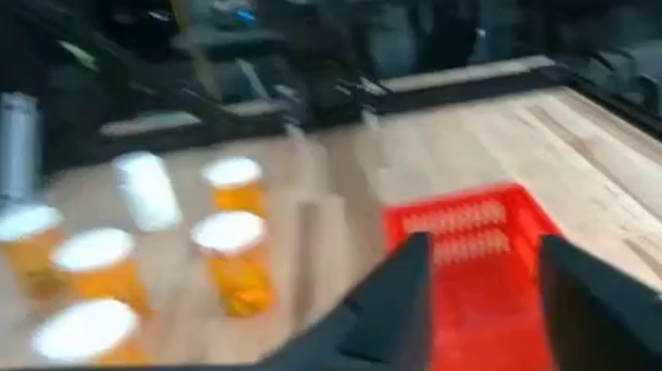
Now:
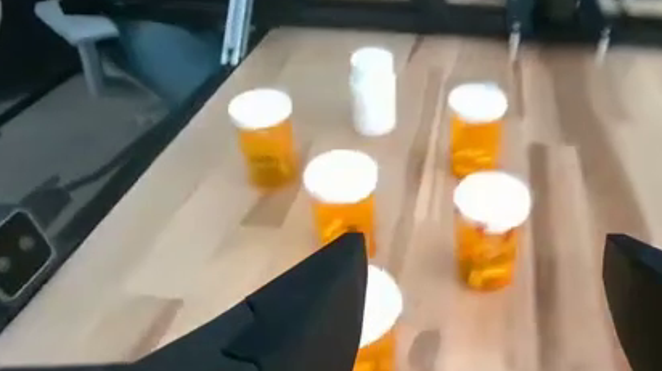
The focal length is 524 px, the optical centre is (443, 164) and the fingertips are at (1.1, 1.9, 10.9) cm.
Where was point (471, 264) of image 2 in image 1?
[229, 294]
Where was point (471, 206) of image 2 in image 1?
[206, 239]
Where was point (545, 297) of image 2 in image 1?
[302, 308]
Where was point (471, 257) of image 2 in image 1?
[227, 288]
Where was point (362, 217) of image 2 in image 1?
[122, 286]
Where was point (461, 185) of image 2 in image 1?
[202, 227]
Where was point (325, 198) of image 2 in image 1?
[71, 267]
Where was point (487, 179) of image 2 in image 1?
[225, 217]
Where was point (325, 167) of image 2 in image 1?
[80, 247]
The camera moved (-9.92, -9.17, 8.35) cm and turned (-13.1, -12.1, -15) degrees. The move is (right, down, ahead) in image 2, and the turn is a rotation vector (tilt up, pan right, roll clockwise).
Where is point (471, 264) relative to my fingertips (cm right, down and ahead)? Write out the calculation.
In image 1: (229, 294)
Lens distortion: small
Corrected for the turn = (229, 294) rotated by (13.1, 12.1, 15) degrees = (343, 128)
Shift in y = 128 - 264 = -136 px
Pixels from centre = 128 - 164 = -36 px
Depth = (focal length × move down - pixels from centre × move ahead) / shift = (524 × (-9.17) - (-36) × 8.35) / (-136) = (-4805.08 - (-300.6)) / (-136) = -4504.48 / (-136) = 33.1 cm
Right of the camera = (x - centre x) × depth / focal length = (471 - 443) × 33.1 / 524 = 1.8 cm
Down from the camera = (y - centre y) × depth / focal length = (264 - 164) × 33.1 / 524 = 6.3 cm
Offset = (right, down, depth) - fingertips = (1.8, 6.3, 33.1) - (1.1, 1.9, 10.9) = (0.7, 4.4, 22.2) cm
Between the fingers? no
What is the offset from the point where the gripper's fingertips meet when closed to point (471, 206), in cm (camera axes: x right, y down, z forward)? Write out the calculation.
In image 1: (206, 239)
Lens distortion: small
Corrected for the turn = (206, 239) rotated by (13.1, 12.1, 15) degrees = (332, 72)
Shift in x = 332 - 471 = -139 px
Pixels from centre = 332 - 443 = -111 px
Depth = (focal length × move right - pixels from centre × move ahead) / shift = (524 × (-9.92) - (-111) × 8.35) / (-139) = (-5198.08 - (-926.85)) / (-139) = -4271.23 / (-139) = 30.7 cm
Right of the camera = (x - centre x) × depth / focal length = (471 - 443) × 30.7 / 524 = 1.6 cm
Down from the camera = (y - centre y) × depth / focal length = (206 - 164) × 30.7 / 524 = 2.5 cm
Offset = (right, down, depth) - fingertips = (1.6, 2.5, 30.7) - (1.1, 1.9, 10.9) = (0.5, 0.6, 19.8) cm
Between the fingers? no
